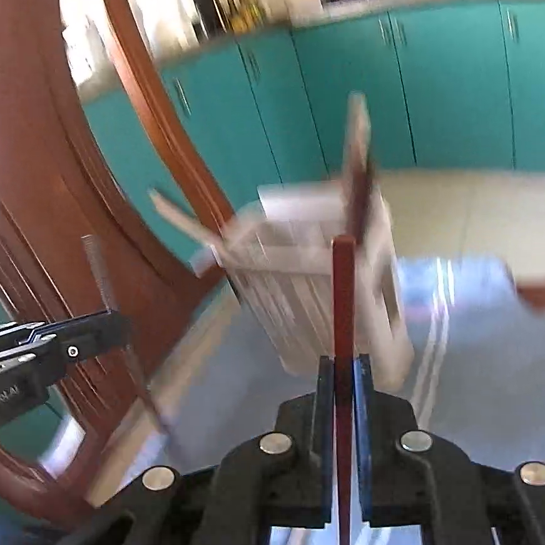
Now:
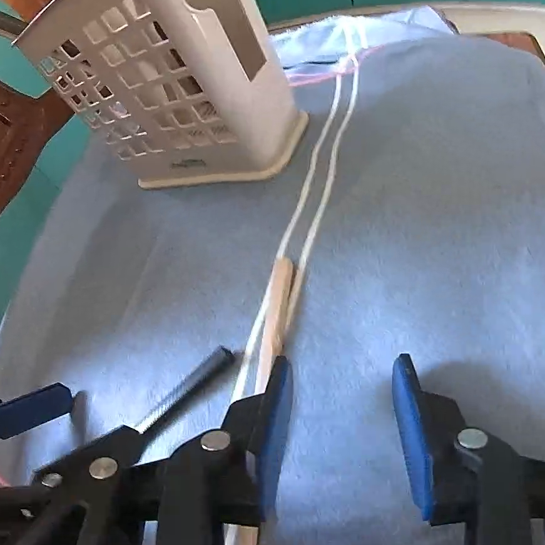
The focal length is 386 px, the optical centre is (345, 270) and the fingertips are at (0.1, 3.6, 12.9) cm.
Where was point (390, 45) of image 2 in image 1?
[472, 304]
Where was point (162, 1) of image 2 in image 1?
[358, 289]
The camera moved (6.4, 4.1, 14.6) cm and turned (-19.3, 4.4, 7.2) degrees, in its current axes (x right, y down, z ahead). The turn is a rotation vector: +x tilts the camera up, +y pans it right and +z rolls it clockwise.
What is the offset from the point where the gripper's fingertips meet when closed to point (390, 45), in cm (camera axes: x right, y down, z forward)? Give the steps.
In image 1: (472, 304)
Lens distortion: too large to triangulate
Estimated depth ≈ 21.8 cm
Right of the camera ≈ 2.9 cm
Down from the camera ≈ -14.5 cm
Offset = (right, down, depth) - fingertips = (2.9, -14.5, 21.8) - (0.1, 3.6, 12.9) = (2.8, -18.1, 8.9) cm
Is that point where the fingertips would close? no
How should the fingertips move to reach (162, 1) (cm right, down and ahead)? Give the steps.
In image 1: (358, 289)
Lens distortion: too large to triangulate
Estimated depth ≈ 12.0 cm
Right of the camera ≈ -7.7 cm
Down from the camera ≈ -11.4 cm
Offset = (right, down, depth) - fingertips = (-7.7, -11.4, 12.0) - (0.1, 3.6, 12.9) = (-7.8, -15.0, -0.9) cm
Is that point where the fingertips would close? no
